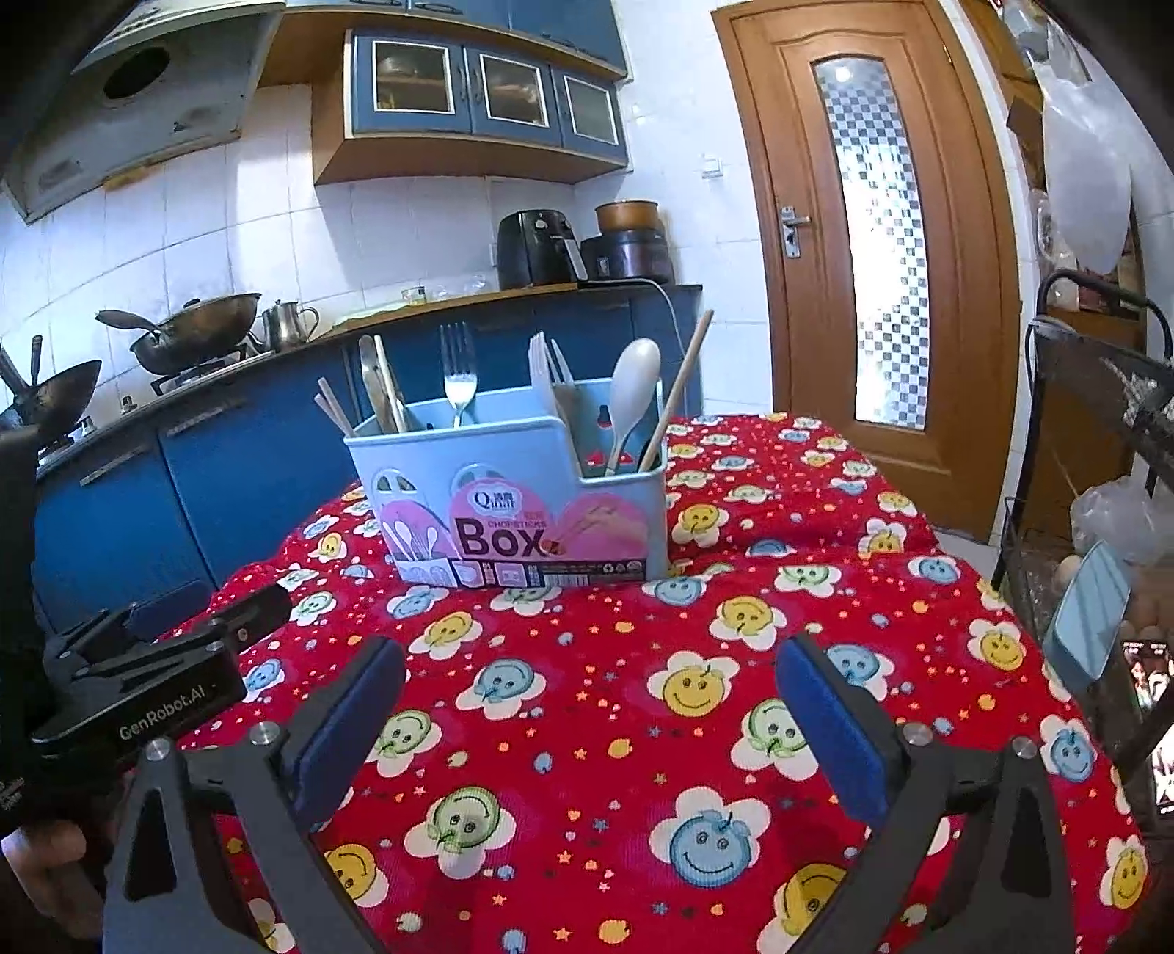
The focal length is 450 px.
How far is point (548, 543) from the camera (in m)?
0.255
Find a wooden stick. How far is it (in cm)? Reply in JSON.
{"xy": [654, 452], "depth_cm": 24.0}
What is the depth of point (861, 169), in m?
0.898
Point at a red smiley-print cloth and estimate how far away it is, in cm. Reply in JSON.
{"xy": [588, 770], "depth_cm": 15.0}
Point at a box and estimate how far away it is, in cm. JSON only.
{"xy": [486, 501], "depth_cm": 24.4}
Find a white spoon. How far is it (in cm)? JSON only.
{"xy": [637, 369], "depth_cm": 24.4}
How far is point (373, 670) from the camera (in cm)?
9.0
